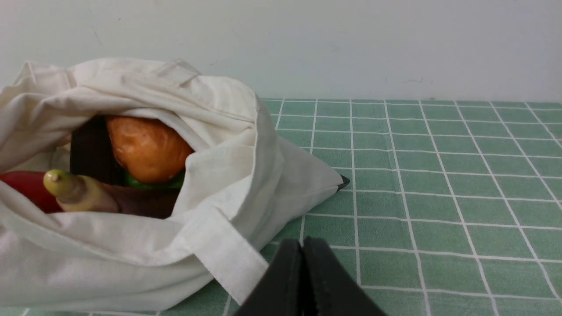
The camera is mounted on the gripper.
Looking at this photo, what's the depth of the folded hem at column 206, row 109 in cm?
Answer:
28.4 centimeters
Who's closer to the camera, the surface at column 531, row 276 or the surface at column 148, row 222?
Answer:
the surface at column 148, row 222
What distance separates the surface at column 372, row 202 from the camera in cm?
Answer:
39.4 centimeters
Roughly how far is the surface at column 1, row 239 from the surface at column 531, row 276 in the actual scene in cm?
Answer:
36.2 centimeters
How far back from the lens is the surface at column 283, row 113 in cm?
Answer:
54.7 centimeters
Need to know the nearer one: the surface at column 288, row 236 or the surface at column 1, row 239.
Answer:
the surface at column 1, row 239
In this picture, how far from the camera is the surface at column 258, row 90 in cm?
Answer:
58.4 centimeters
